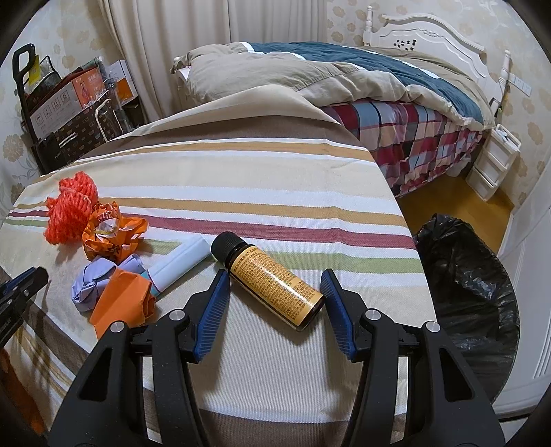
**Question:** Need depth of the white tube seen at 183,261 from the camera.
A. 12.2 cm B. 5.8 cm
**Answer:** A.

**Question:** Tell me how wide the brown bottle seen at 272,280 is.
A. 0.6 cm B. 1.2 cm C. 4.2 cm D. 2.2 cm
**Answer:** D.

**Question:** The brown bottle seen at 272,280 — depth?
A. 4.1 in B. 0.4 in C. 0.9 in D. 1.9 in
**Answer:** A.

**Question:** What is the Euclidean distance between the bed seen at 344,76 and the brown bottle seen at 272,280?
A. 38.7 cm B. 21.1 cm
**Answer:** A.

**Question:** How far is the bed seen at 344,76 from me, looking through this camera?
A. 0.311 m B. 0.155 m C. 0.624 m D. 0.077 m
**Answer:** A.

